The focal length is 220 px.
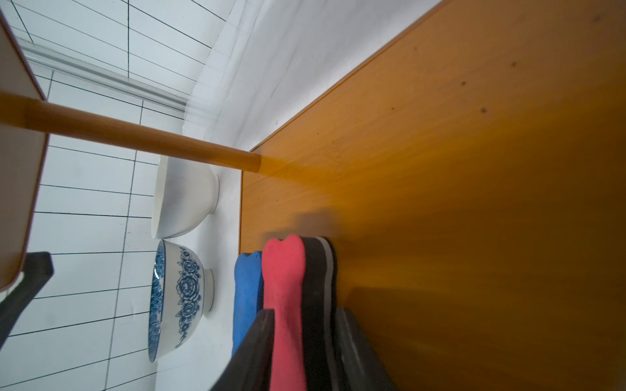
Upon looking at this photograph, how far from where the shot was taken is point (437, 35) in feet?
0.277

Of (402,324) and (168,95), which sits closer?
(402,324)

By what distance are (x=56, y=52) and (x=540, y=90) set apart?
0.792m

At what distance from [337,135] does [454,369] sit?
101 mm

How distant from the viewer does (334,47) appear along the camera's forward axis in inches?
5.59

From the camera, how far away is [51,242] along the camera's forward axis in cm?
47.1

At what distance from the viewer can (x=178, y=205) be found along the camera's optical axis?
246mm

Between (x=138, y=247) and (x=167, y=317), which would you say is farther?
(x=138, y=247)

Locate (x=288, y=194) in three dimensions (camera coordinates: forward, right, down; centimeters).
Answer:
(14.9, -1.2, -0.1)

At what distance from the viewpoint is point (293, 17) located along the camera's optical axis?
19.1 cm

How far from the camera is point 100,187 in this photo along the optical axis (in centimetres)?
53.4

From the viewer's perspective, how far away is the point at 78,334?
0.484 meters

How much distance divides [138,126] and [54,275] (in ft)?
1.904

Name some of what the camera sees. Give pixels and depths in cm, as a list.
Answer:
- blue eraser (245, 294): 13.1 cm
- red eraser (284, 297): 9.1 cm
- shelf post (135, 135): 13.7 cm
- white bowl (184, 199): 25.0 cm

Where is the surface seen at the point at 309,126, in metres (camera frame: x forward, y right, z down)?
(0.141, 0.003, -0.042)

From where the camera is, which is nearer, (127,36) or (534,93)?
(534,93)

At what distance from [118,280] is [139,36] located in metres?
0.517

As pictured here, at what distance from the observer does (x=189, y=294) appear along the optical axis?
22.9cm
